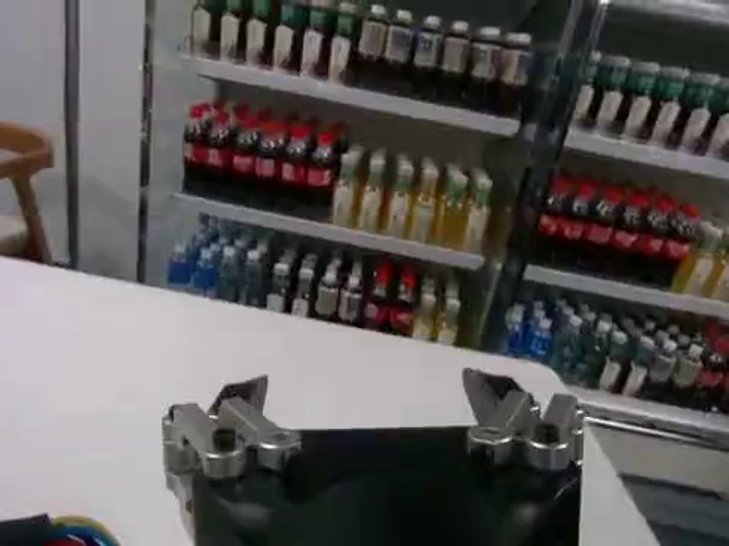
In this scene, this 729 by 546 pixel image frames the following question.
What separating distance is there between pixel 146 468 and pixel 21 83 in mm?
2104

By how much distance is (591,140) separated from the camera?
1234 millimetres

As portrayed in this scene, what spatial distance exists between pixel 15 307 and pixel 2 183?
1.88 meters

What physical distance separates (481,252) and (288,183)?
0.56 metres

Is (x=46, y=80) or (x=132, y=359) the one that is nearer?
(x=132, y=359)

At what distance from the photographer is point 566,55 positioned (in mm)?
1093

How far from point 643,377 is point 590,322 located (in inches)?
8.82

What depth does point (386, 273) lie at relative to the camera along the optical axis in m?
1.42

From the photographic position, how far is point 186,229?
153.7 cm

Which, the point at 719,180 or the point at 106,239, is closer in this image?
the point at 719,180

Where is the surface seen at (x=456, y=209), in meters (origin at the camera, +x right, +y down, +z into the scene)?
(0.250, -0.171, 1.345)

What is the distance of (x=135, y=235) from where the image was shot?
6.713ft

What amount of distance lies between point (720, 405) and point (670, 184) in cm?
69.7

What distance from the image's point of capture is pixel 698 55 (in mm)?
1428

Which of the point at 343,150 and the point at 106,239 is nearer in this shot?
the point at 343,150

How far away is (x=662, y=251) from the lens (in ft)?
4.39

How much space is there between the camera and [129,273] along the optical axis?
2.11m

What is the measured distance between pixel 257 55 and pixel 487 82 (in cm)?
59.4

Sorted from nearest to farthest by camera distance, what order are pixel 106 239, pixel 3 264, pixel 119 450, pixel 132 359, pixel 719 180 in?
1. pixel 119 450
2. pixel 132 359
3. pixel 3 264
4. pixel 719 180
5. pixel 106 239

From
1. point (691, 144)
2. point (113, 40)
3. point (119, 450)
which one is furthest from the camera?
point (113, 40)

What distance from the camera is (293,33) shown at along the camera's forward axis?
4.073 feet

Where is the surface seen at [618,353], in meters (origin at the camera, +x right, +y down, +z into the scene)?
(0.735, 0.234, 1.423)

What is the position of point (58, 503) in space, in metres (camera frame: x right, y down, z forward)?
(-0.210, 0.158, 0.328)
